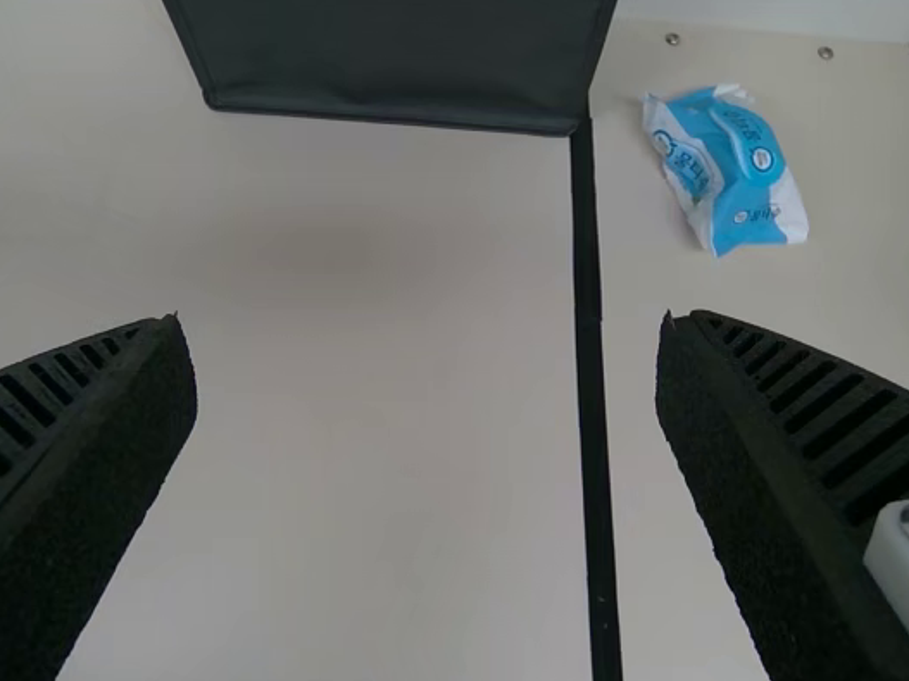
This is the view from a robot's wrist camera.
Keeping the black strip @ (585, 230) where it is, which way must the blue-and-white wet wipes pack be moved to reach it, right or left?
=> left
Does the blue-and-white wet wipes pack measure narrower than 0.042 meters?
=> nope
